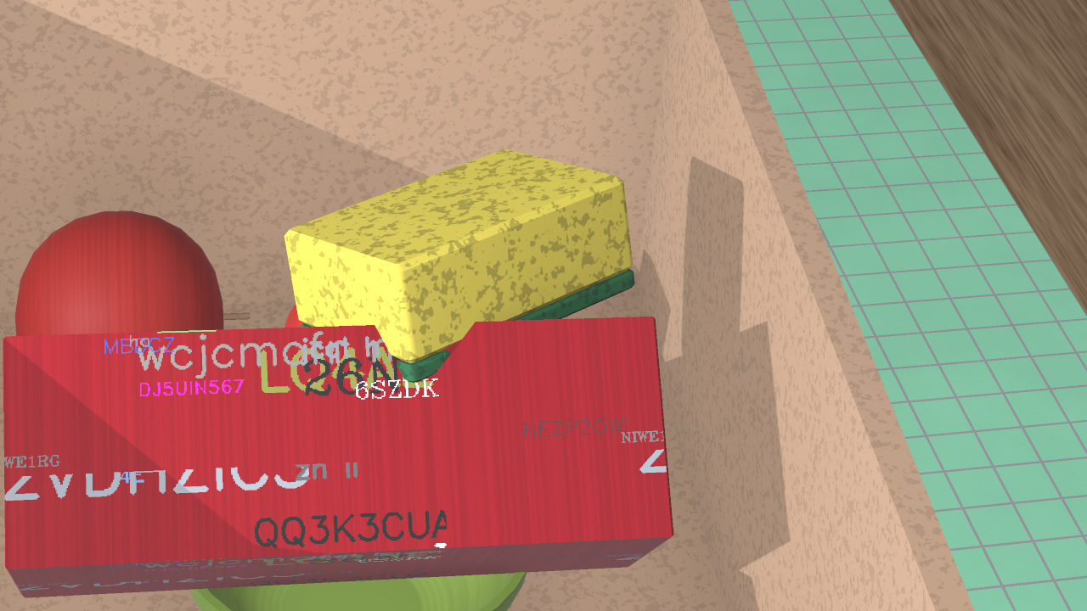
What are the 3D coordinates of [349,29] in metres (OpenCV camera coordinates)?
(-0.073, -0.105, 0.822)

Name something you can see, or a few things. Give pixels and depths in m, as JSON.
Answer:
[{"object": "sponge", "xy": [464, 255], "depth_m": 0.664}]

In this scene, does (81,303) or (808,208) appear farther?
(81,303)

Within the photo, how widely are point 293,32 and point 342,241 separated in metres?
0.169

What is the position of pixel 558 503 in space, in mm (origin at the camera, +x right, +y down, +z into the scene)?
(5, 60, 662)

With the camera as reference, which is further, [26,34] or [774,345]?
[26,34]

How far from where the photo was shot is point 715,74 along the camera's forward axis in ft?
2.533

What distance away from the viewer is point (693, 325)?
2.688ft

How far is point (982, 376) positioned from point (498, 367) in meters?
0.306

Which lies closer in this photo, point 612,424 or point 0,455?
point 612,424

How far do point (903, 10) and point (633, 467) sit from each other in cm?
171.0

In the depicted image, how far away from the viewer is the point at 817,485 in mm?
665

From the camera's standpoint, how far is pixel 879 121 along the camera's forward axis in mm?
1046

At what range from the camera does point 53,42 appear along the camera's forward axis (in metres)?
0.806

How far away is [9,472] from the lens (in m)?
0.638

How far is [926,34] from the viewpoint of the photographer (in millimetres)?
2268

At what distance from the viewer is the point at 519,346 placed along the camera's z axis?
67.2 centimetres

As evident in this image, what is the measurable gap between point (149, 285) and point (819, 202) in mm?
341
